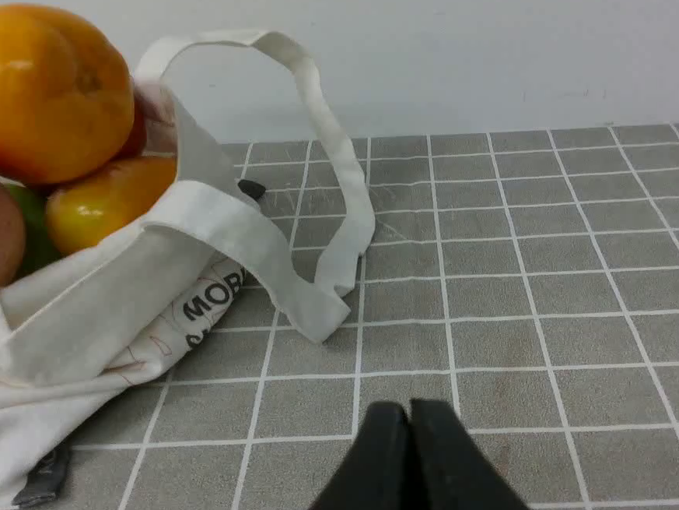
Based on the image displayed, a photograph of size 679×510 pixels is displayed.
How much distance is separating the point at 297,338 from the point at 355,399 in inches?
2.21

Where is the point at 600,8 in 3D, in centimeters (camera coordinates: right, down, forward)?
(19.5, -18.4, 52.5)

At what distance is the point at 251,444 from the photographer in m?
0.324

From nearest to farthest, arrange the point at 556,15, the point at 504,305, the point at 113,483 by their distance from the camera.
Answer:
the point at 113,483 → the point at 504,305 → the point at 556,15

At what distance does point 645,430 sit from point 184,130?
0.275 m

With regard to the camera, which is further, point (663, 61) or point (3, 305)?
point (663, 61)

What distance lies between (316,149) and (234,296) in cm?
22.2

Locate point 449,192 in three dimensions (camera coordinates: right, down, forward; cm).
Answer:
(7.9, -4.5, 50.4)

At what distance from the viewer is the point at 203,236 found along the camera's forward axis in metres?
0.319

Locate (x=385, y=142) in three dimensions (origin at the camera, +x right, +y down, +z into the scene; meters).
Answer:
(0.038, -0.092, 0.577)

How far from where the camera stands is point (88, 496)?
1.000 feet

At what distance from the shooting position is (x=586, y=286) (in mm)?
406

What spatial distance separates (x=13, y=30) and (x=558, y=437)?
300mm

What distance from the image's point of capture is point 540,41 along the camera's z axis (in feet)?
1.779

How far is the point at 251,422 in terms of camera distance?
33.4 centimetres

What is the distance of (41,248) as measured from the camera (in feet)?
1.171

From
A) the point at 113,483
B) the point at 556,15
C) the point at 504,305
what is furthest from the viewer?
the point at 556,15

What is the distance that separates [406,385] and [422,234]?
0.455ft

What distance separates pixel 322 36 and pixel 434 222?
18.0cm

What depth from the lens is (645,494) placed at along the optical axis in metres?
0.288

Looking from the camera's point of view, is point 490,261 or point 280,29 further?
point 280,29

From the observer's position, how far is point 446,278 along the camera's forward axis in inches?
16.50

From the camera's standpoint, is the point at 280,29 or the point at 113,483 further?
the point at 280,29
